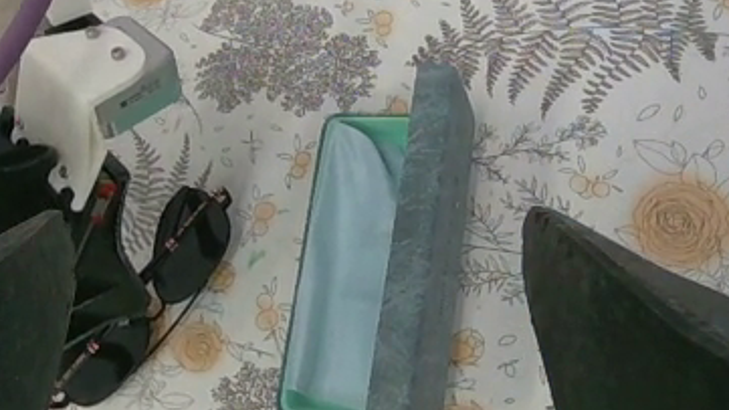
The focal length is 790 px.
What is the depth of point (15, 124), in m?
0.323
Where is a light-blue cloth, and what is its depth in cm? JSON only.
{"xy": [356, 194], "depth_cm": 41.4}
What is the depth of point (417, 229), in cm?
32.5
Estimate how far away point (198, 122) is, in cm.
48.9
